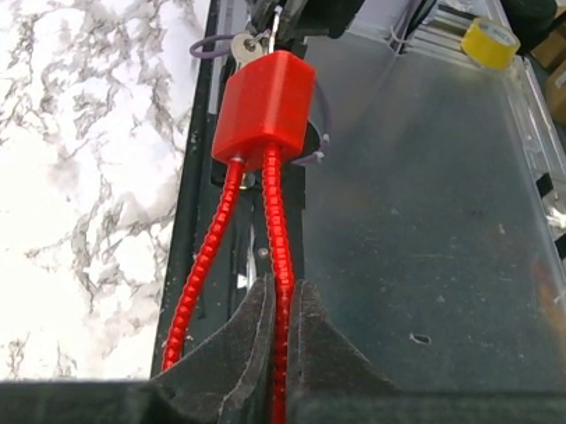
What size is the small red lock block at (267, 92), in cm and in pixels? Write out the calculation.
True span ≈ 3.8 cm
Edges: (253, 169), (276, 51)
Span in pixels = √((276 - 253)² + (169 - 51)²) = 120 px
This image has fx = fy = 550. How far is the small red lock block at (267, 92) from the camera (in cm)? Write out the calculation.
Depth = focal length × true span / span in pixels = 550 × 3.8 / 120 = 17.4 cm
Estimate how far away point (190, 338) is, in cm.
51.5
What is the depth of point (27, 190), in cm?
53.7
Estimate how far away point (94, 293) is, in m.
0.51
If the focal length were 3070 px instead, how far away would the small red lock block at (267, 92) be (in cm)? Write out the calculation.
Depth = focal length × true span / span in pixels = 3070 × 3.8 / 120 = 97.2 cm
